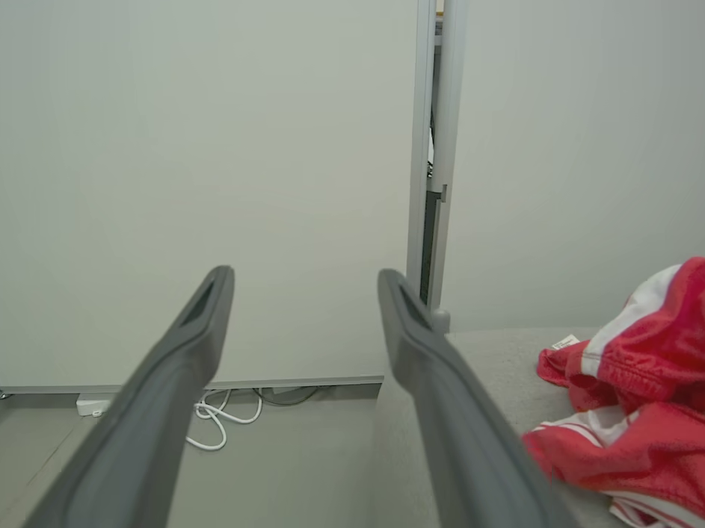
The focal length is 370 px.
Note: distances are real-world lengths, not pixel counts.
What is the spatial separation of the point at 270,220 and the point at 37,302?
537 mm

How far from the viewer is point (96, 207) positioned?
0.64m

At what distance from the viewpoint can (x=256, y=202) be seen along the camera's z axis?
67.7 cm

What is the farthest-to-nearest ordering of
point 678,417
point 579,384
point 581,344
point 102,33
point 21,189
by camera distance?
1. point 21,189
2. point 102,33
3. point 581,344
4. point 579,384
5. point 678,417

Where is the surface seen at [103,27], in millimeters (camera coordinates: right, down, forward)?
(-409, -393, 544)

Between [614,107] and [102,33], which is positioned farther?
[614,107]

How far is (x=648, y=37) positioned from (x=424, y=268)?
1.798 ft

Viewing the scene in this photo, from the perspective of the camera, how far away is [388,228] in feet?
2.38

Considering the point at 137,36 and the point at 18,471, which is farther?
the point at 18,471

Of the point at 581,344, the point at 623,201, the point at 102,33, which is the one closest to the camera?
the point at 581,344

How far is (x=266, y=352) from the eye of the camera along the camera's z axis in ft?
2.61

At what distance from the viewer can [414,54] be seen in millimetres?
619

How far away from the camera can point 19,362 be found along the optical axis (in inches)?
29.17

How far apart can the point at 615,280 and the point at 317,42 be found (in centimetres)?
76.0

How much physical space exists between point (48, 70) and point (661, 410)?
0.89 meters

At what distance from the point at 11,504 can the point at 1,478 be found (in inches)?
3.34

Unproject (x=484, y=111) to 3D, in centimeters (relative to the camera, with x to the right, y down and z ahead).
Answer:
(22.9, -26.7, 66.3)

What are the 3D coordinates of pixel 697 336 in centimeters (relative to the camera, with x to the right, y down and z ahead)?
(22.5, 4.7, 25.4)

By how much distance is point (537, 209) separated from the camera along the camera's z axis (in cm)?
74.0

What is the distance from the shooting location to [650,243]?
2.588 ft

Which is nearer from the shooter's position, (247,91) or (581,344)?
(581,344)

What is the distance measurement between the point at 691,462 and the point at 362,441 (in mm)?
632

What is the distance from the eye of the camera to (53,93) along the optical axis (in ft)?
1.86
